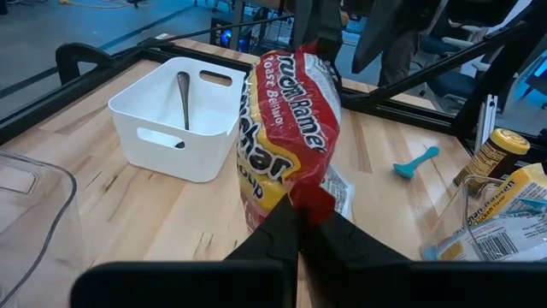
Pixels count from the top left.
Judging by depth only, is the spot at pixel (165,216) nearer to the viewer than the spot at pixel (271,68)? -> no
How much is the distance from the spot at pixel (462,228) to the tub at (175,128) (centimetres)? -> approximately 31.3 cm
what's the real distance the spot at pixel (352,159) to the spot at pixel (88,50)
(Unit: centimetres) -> approximately 51.1 cm
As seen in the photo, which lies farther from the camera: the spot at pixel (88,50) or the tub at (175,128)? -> the spot at pixel (88,50)
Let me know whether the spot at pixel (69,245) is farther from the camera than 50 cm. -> no
